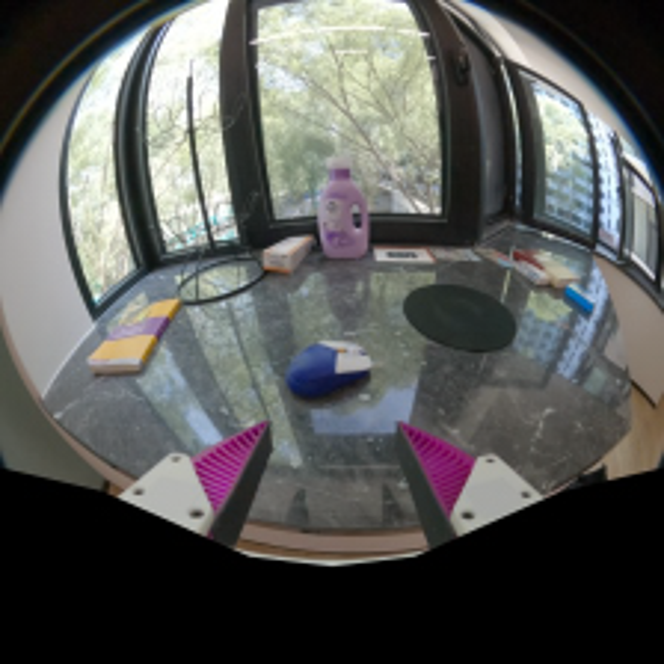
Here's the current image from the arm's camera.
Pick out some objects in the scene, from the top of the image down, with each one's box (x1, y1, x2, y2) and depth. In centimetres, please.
- purple detergent bottle: [317, 157, 371, 258], 62.8 cm
- small white box: [264, 234, 314, 273], 59.2 cm
- small white box: [374, 246, 436, 264], 67.8 cm
- white card: [430, 246, 480, 261], 67.2 cm
- small white box: [516, 261, 551, 285], 52.0 cm
- black round mat: [403, 285, 516, 353], 41.3 cm
- blue computer mouse: [288, 341, 371, 397], 29.5 cm

